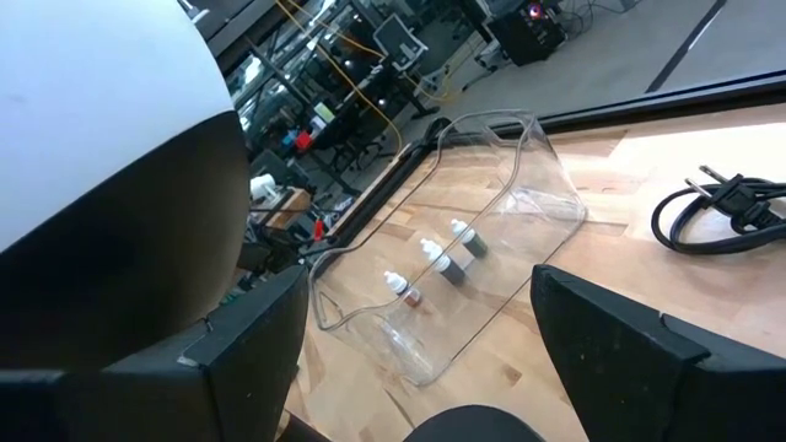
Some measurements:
To be level with the white cap @ x=397, y=283, the gripper must still advance 29.6 centimeters.
The horizontal offset in the image from the tool tip to the white cap @ x=397, y=283 is 0.5 centimeters left.
